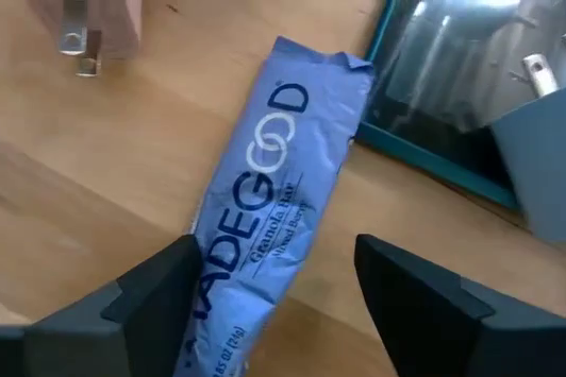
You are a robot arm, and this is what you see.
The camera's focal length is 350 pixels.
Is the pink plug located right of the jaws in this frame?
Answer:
No.
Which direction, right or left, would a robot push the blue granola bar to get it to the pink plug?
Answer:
Left.
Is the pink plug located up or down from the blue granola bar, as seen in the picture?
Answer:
Up.
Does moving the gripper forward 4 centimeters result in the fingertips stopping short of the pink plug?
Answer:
No.
